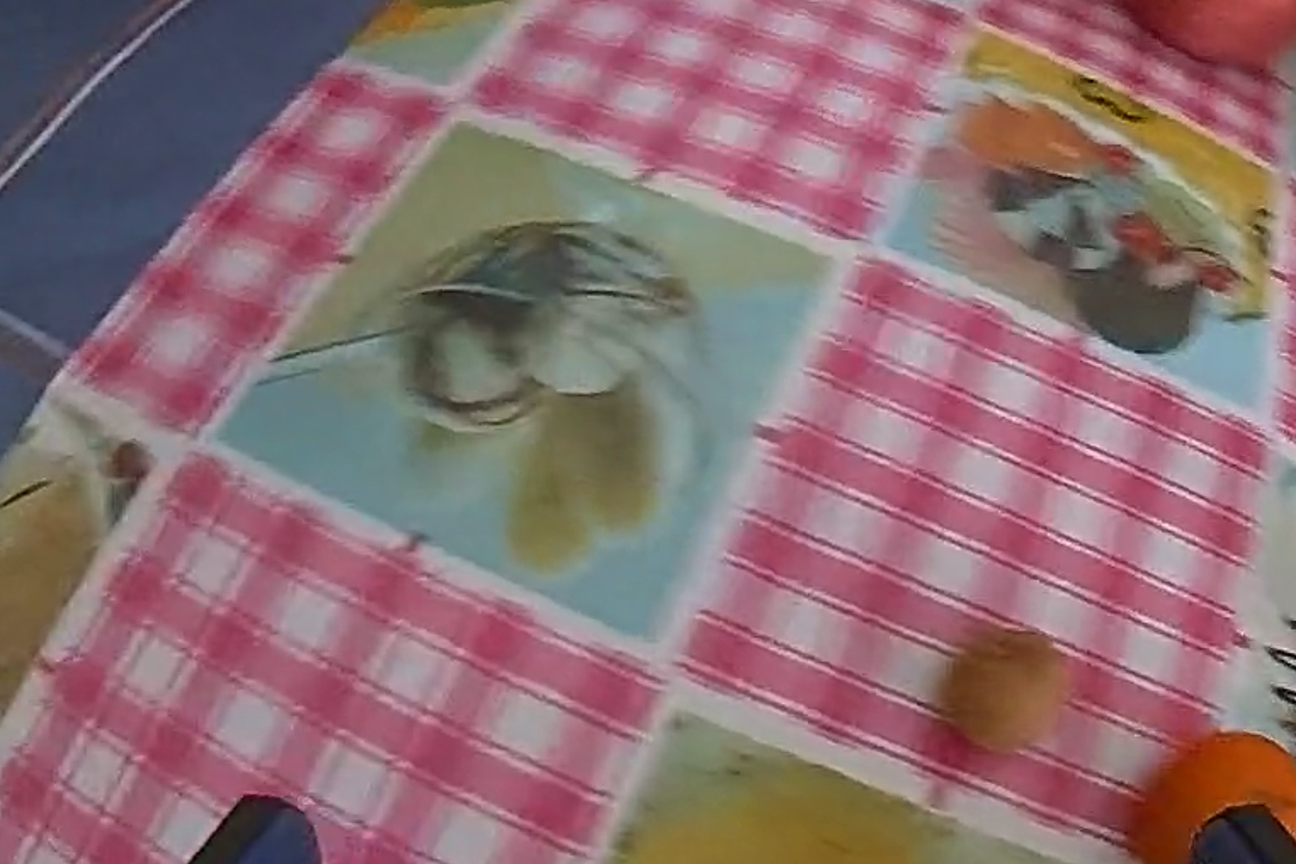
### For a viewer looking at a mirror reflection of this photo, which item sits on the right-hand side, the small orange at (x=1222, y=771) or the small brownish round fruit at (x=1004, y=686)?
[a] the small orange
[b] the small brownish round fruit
[b]

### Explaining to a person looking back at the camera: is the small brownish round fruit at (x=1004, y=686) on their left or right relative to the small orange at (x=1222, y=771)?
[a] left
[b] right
[b]

